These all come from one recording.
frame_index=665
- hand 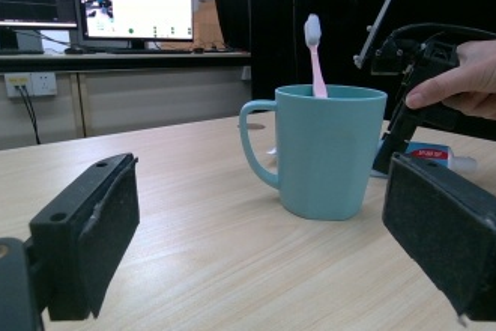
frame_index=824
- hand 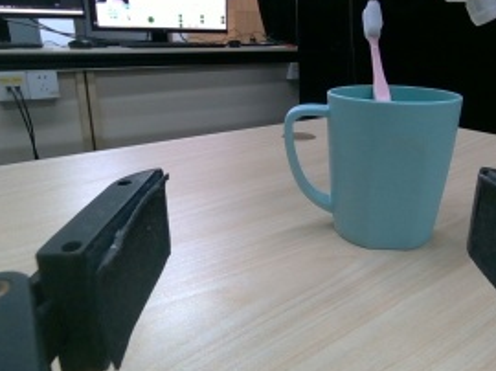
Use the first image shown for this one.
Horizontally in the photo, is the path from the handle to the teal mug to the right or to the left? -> right
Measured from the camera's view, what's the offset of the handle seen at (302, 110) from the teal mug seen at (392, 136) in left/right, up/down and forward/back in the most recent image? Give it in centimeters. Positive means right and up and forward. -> (-5, +2, +4)
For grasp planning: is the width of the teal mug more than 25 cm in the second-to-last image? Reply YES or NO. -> NO
